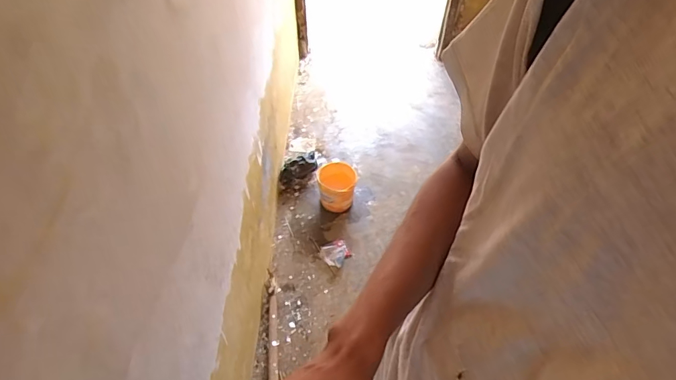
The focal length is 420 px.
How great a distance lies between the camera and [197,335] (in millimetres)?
813

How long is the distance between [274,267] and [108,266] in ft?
3.504

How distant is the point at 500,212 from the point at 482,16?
162mm

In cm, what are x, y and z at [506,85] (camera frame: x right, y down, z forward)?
(12.6, -7.8, 31.4)

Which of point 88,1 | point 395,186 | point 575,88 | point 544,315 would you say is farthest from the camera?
point 395,186

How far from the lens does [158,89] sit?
0.644 meters

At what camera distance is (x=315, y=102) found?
6.832ft

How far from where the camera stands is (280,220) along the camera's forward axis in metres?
1.674

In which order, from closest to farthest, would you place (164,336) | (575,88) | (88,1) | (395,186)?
(575,88) → (88,1) → (164,336) → (395,186)

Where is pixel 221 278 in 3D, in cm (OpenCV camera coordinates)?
(-26.3, 19.9, 94.8)

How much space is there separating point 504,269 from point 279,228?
141.3 cm

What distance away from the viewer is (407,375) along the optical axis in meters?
0.406

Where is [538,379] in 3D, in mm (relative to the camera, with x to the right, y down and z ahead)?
(133, 126, 280)

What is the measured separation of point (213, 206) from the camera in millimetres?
888

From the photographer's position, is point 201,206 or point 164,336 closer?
point 164,336

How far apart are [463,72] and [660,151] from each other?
0.218 metres

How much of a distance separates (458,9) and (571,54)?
2.191 meters

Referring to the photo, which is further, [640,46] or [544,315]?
[544,315]

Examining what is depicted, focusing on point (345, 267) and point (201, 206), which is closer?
point (201, 206)

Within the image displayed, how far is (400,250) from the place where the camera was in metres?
0.398

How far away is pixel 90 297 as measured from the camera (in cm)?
46.3

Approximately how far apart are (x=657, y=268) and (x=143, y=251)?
58.3 cm

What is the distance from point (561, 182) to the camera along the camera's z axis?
0.760 ft
